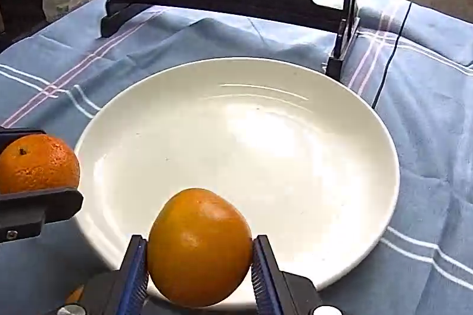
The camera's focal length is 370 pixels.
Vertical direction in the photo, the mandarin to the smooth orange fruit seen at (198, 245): down.
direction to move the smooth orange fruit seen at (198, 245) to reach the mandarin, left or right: left
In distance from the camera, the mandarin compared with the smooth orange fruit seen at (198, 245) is farther.
